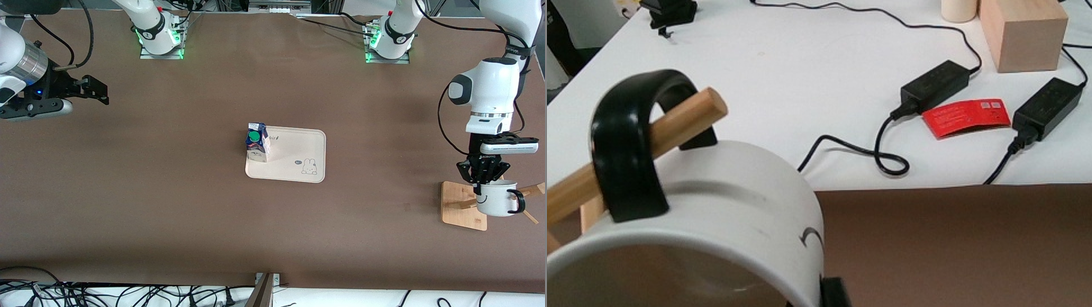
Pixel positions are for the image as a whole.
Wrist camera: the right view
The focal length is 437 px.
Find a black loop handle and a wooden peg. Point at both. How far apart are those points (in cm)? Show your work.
Black loop handle: at (635, 144), depth ≈ 11.6 cm
Wooden peg: at (690, 120), depth ≈ 12.4 cm
Difference across the image ≈ 1.4 cm
Depth difference = 12.4 - 11.6 = 0.8 cm
Straight-line distance = √(difference across the image² + depth difference²) = √(1.4² + 0.8²) = 1.6 cm
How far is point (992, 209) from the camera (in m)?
0.50
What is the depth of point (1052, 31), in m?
0.65
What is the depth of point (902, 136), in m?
0.62
